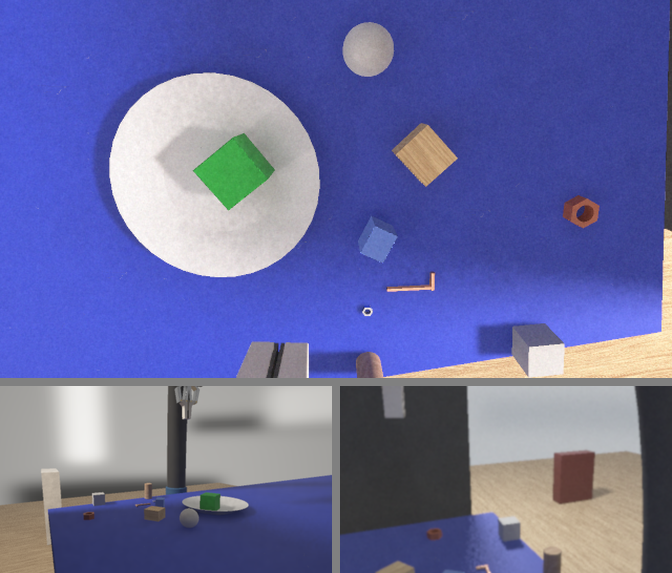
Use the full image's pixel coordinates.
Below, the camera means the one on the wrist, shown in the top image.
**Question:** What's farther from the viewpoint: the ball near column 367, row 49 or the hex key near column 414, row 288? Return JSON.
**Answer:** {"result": "hex key"}

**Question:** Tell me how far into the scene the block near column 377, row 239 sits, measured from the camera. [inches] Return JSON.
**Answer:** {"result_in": 13.7}

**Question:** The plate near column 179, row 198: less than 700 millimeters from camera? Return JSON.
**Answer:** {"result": true}

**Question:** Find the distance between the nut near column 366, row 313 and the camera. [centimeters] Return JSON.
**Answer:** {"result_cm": 39.6}

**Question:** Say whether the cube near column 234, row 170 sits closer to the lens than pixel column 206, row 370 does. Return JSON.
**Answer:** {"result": true}

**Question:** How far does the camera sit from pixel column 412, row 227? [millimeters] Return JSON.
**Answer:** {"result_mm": 378}

